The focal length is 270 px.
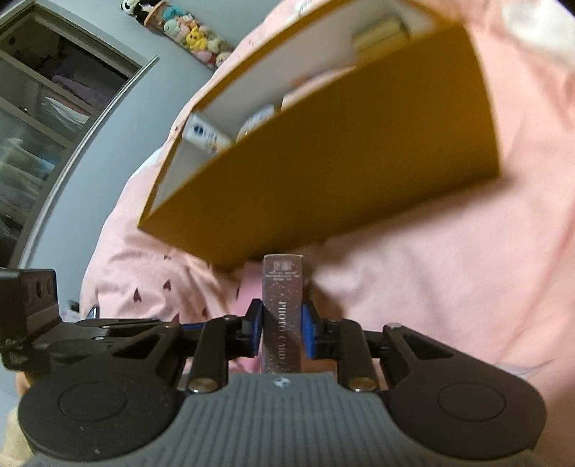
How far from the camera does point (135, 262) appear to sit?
0.247 meters

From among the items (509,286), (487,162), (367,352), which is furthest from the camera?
(487,162)

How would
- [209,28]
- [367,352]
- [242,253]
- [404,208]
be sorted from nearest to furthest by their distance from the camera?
[367,352]
[404,208]
[242,253]
[209,28]

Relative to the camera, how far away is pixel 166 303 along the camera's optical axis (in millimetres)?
222

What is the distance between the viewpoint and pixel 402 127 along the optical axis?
12.3cm

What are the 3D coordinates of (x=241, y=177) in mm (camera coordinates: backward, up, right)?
(-164, 35, -29)

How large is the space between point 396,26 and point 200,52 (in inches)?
78.64

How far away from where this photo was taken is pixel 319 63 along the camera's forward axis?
27.1cm

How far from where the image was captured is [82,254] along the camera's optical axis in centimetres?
103.6

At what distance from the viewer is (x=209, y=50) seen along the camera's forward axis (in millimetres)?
1641

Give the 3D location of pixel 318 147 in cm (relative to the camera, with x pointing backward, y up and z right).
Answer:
(-14.2, 4.7, 1.7)

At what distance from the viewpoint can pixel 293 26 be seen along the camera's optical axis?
234 millimetres

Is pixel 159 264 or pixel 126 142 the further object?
pixel 126 142

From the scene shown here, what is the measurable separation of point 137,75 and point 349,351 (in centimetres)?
196.2

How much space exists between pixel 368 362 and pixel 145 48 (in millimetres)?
2184

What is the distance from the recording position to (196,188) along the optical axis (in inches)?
6.84

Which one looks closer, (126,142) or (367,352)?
(367,352)

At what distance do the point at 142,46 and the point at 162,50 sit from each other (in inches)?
6.66

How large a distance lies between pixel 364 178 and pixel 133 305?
0.223 meters

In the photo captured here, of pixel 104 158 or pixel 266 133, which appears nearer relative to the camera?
pixel 266 133

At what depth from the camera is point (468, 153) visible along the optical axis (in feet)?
0.421

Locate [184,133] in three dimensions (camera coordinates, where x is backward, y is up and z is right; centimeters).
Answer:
(-28.4, 11.6, -11.8)

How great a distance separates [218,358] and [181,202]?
144mm
